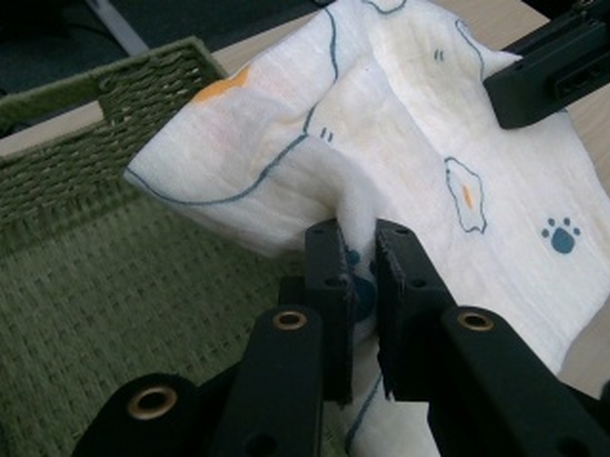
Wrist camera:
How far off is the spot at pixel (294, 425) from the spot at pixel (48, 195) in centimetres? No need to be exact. 39cm
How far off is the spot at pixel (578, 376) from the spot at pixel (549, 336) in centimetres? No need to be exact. 26cm
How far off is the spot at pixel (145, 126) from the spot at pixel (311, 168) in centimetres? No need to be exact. 31cm
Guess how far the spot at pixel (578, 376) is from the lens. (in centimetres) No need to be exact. 33cm
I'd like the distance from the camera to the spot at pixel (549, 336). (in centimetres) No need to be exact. 13cm
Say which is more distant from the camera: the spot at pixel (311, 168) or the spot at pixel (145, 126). The spot at pixel (145, 126)
